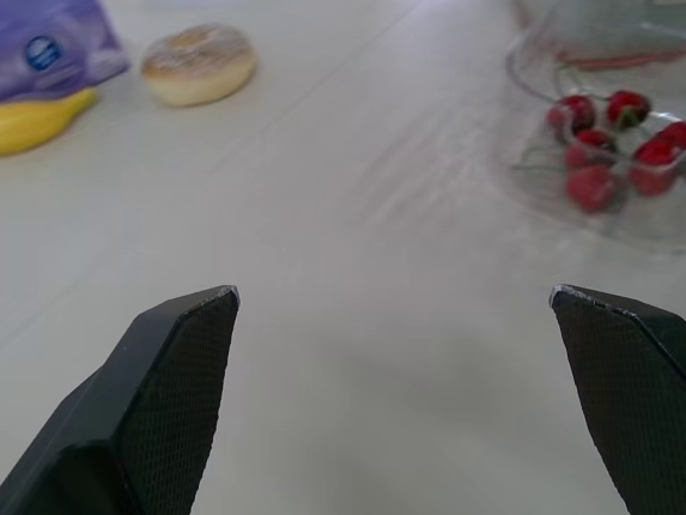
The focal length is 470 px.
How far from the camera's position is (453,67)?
0.388 meters

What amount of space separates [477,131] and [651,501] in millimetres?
291

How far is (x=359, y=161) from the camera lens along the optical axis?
12.54 inches

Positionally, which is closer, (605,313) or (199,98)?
(605,313)

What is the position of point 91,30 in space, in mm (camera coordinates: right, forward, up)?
(-202, 383, 182)

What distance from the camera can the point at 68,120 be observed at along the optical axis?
0.372 metres

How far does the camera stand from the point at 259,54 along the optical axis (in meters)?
0.421

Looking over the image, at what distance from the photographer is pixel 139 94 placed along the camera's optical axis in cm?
39.1

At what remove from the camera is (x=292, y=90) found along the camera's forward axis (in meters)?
0.381

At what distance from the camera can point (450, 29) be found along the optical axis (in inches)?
17.14

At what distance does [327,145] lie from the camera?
1.087 feet

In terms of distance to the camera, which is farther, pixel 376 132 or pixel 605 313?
pixel 376 132

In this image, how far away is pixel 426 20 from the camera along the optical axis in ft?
1.475

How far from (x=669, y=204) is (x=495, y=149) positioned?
0.361ft

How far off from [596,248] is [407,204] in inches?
4.35

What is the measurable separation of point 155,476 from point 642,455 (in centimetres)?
7.1

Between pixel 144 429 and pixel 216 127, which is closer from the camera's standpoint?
pixel 144 429

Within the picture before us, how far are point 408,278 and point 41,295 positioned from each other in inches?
7.93

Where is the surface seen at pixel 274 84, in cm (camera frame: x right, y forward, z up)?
(-5.5, 38.8, 14.1)

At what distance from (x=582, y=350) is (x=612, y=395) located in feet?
0.039

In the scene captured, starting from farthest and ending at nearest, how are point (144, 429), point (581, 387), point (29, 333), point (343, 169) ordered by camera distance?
point (343, 169)
point (29, 333)
point (581, 387)
point (144, 429)

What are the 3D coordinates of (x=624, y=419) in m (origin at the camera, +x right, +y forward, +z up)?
(0.046, 0.074, -0.026)

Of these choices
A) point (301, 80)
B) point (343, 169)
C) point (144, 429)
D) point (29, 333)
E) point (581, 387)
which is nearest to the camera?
point (144, 429)
